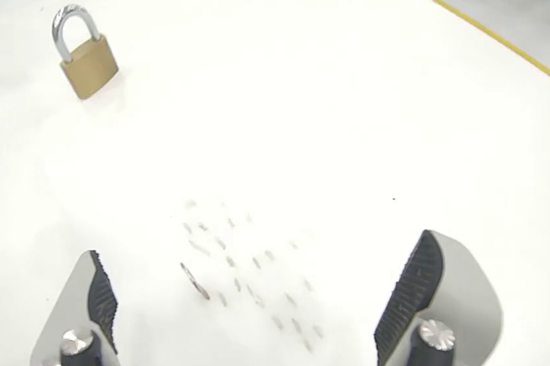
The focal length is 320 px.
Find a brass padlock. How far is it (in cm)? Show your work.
Pixel: (89, 68)
Opposite edges: (62, 9), (101, 87)
Apparent size = √((101 − 62)² + (87 − 9)²) = 87 px
True size ≈ 6.2 cm
Depth = focal length × true size / apparent size = 320 × 6.2 / 87 = 22.8 cm
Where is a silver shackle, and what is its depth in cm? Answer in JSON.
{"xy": [72, 10], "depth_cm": 21.2}
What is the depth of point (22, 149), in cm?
23.6
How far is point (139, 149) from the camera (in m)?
0.233
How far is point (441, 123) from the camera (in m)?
0.246
